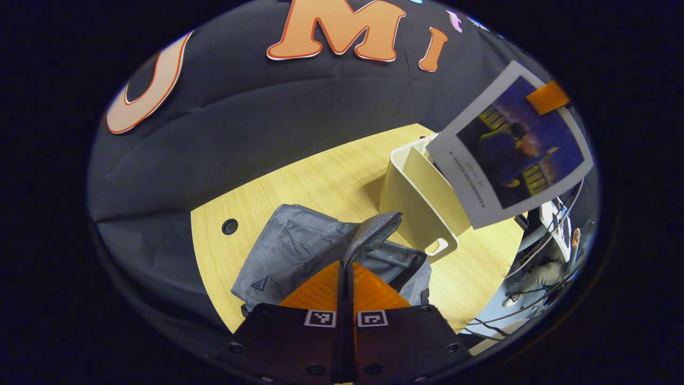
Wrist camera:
The actual distance between the grey schoolbag at <299, 251> and the wooden table at <320, 182> is close to 263 millimetres.
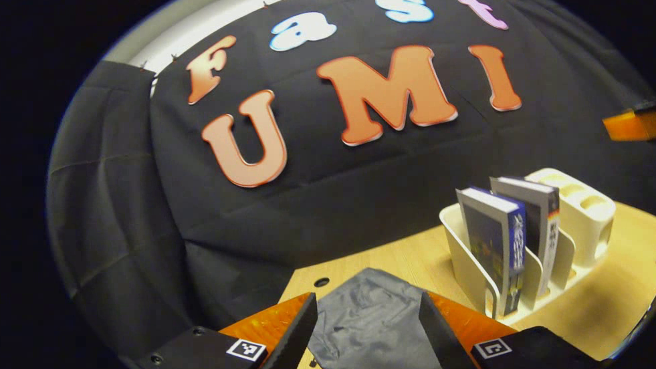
The actual distance between the point at <376, 297> and the grey schoolbag at <374, 332> is close to 114 millimetres.
